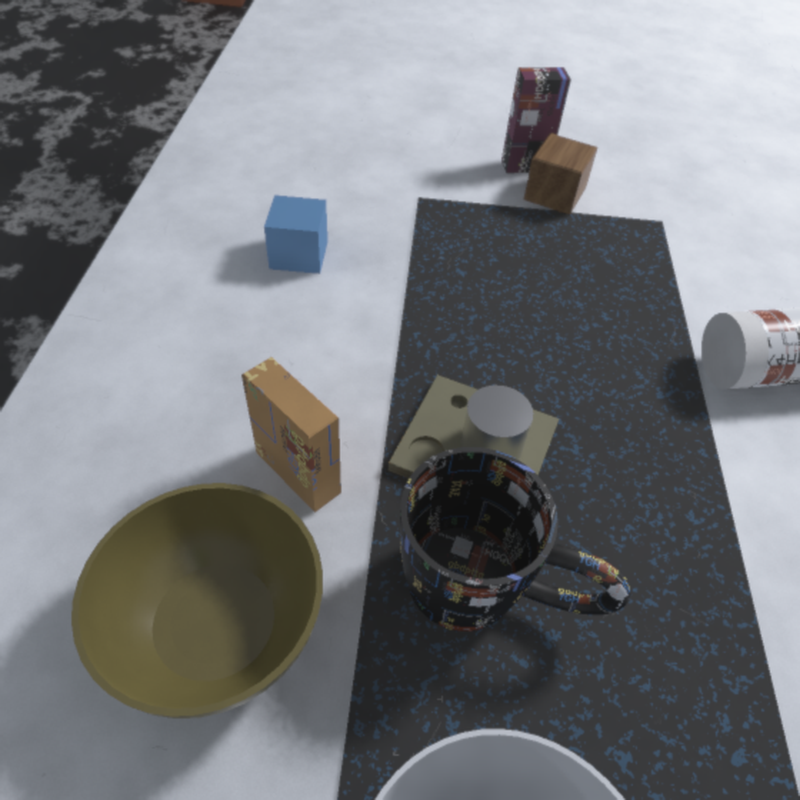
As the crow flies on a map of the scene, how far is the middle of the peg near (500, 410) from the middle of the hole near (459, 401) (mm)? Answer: 37 millimetres
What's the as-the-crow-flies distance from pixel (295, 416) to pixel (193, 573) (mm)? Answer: 100 millimetres
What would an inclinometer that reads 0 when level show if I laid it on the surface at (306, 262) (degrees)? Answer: 90 degrees
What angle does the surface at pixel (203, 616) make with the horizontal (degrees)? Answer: 0 degrees
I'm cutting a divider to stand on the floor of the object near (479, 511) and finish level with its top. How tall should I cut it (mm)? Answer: 64 millimetres
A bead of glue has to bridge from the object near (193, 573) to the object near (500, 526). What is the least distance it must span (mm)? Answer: 38 millimetres
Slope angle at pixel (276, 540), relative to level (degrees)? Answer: 59 degrees
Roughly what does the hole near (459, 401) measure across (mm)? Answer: 11 millimetres
